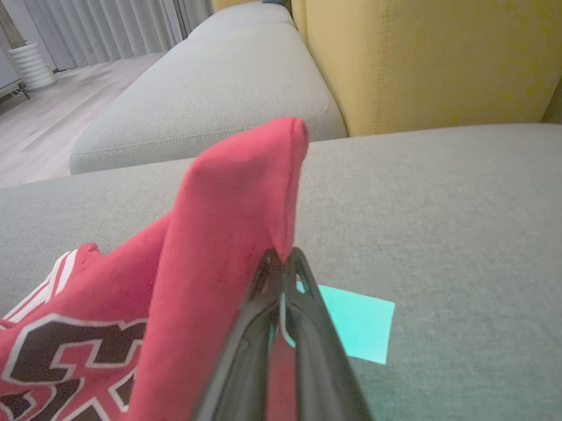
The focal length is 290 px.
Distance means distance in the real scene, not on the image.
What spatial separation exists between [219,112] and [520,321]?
0.534m

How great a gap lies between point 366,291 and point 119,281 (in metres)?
0.140

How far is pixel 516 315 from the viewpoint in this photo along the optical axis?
160 millimetres

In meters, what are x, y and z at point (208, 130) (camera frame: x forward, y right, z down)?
(0.539, -0.132, -0.145)

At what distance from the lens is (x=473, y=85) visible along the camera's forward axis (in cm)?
42.9

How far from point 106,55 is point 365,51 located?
3.892 meters

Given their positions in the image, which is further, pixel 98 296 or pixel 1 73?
pixel 1 73

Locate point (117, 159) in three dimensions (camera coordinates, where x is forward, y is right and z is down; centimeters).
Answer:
(54.6, -30.8, -9.6)

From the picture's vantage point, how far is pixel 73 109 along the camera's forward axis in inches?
80.40

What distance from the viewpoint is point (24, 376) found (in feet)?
0.383

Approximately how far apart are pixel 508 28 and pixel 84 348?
0.556 meters

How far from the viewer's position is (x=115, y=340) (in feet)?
0.419

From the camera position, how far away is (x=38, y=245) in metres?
0.260

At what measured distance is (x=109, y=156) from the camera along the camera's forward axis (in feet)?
1.793

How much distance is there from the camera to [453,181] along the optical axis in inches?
10.36

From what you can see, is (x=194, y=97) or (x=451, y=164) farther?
(x=194, y=97)

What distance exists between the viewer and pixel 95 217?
286mm

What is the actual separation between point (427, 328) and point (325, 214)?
4.54 inches

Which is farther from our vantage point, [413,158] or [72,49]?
[72,49]

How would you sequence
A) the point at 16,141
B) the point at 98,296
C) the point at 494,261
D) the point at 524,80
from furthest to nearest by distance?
the point at 16,141 → the point at 524,80 → the point at 494,261 → the point at 98,296

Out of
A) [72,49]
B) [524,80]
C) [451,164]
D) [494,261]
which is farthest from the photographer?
[72,49]

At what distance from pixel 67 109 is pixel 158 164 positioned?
2269 mm

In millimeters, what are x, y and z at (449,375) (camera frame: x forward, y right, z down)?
(140, 87, 85)
